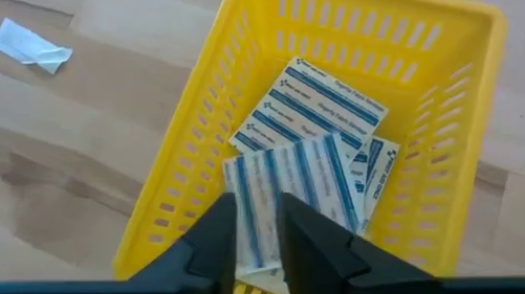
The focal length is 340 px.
If the image were rotated a full 360 degrees, which side would the yellow tray @ (408, 43) be on, left or right? -> right
If air were blown at the yellow tray @ (408, 43) from the outside inward toward the photo's middle, which way would the yellow tray @ (408, 43) be pushed, right or left? -> left
